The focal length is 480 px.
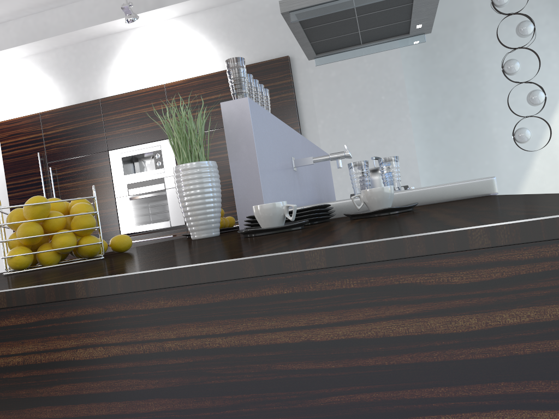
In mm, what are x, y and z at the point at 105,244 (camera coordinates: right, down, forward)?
(-476, 96, 1326)

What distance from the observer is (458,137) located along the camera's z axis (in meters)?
5.50

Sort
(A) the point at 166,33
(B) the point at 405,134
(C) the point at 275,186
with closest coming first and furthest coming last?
(C) the point at 275,186
(B) the point at 405,134
(A) the point at 166,33

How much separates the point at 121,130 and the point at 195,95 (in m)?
0.95

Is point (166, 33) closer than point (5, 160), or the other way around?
point (166, 33)

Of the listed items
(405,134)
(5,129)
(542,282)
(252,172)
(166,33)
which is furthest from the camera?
(5,129)

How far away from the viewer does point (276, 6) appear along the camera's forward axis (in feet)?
16.6

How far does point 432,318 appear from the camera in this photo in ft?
1.52

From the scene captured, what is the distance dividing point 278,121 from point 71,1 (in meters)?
4.29

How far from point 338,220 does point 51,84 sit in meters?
5.42

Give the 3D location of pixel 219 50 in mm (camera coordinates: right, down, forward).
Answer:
(-648, -1711, 5204)

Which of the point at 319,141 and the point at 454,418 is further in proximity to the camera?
the point at 319,141

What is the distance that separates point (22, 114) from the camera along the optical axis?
18.9 ft

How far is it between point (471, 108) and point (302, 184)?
3820 mm

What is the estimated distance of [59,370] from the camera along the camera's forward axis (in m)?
0.56

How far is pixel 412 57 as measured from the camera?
5.59 meters

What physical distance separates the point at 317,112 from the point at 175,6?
6.07ft

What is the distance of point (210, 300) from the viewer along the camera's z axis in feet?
1.68

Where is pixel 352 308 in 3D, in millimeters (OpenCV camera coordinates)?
(73, 98, 479)

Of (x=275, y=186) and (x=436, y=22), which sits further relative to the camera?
(x=436, y=22)

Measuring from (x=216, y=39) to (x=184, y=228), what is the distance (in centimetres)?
207

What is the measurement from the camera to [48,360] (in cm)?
56

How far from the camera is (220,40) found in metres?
5.20
